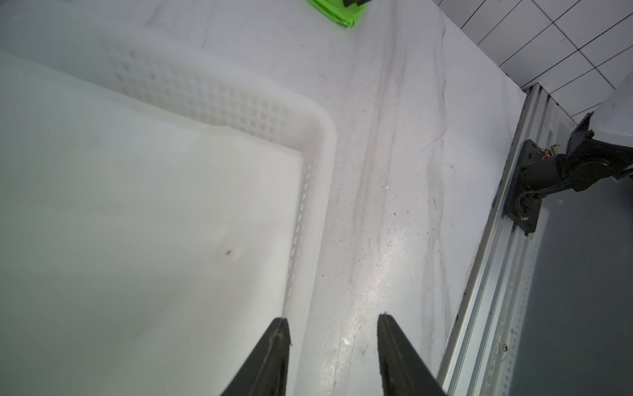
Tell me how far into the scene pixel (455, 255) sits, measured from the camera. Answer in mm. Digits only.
357

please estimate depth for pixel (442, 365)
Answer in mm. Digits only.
307

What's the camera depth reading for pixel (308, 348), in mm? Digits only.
257

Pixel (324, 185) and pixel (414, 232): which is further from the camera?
pixel (414, 232)

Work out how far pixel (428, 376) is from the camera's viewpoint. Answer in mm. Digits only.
62

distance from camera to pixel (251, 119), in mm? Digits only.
236

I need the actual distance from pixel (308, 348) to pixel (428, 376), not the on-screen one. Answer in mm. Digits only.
233

